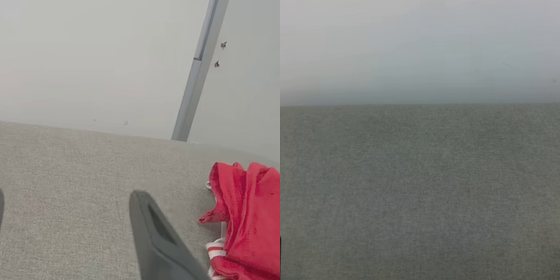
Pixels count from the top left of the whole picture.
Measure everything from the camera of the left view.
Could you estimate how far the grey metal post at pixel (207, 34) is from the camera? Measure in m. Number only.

0.656

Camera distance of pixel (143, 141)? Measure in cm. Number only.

47.1

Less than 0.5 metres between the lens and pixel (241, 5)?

No.

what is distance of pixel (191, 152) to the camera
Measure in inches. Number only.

18.6

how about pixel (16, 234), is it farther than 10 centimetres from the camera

Yes.

